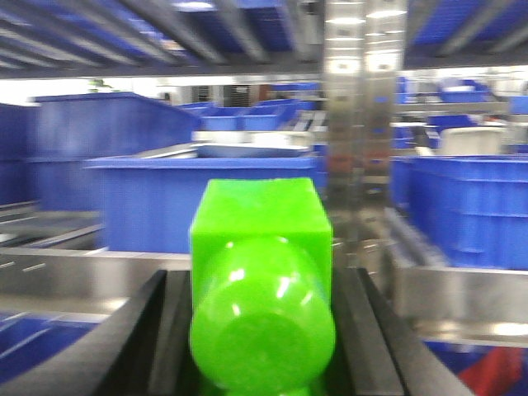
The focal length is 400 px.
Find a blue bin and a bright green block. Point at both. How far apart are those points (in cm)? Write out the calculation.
Blue bin: at (151, 195), depth ≈ 68.3 cm
Bright green block: at (262, 333), depth ≈ 7.9 cm
Gap in the image plane ≈ 17.3 cm
Depth gap = 68.3 - 7.9 = 60.4 cm
Distance = √(gap in the image plane² + depth gap²) = √(17.3² + 60.4²) = 62.8 cm
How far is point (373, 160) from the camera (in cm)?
66.6
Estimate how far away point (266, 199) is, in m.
0.110
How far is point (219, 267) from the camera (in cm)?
8.6
